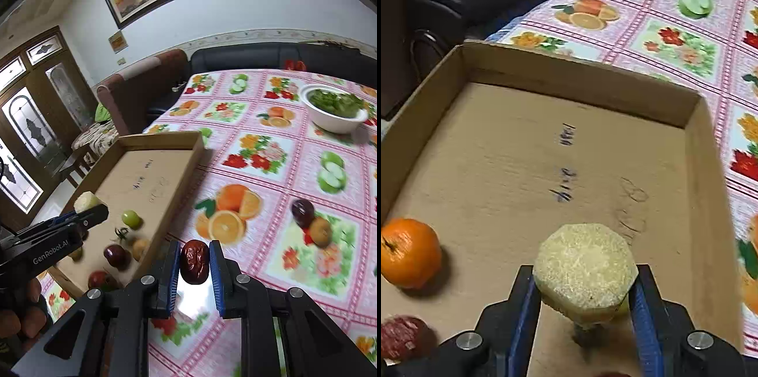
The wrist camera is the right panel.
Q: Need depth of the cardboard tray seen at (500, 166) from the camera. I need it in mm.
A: The cardboard tray seen at (500, 166) sits about 225 millimetres away.
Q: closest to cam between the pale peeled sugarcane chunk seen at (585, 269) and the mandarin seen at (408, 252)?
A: The pale peeled sugarcane chunk, I think.
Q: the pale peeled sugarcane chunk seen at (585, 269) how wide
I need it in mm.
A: About 33 millimetres, judging by the image.
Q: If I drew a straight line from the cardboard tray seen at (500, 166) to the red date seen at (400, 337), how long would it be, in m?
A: I get 0.128 metres.
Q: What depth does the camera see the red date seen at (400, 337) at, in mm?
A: I'd say 132 millimetres.
